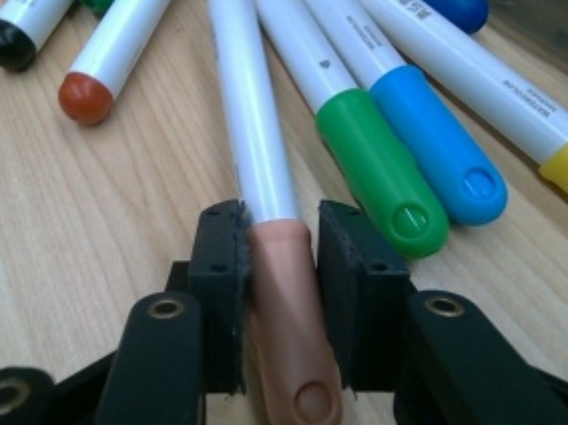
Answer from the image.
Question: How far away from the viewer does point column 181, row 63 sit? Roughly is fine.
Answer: About 6 inches.

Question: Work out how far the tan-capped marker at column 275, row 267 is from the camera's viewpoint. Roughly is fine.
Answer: It's roughly 3 inches from the lens.

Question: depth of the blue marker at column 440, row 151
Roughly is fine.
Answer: Its depth is about 5 inches.

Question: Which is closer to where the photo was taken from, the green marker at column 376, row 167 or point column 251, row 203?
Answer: Going with point column 251, row 203.

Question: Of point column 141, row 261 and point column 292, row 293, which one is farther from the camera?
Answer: Probably point column 141, row 261.

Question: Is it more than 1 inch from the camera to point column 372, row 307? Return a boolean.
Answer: true

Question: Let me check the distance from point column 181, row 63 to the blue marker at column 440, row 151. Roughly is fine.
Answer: Roughly 3 inches in a straight line.

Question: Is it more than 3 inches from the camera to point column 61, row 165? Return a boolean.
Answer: true

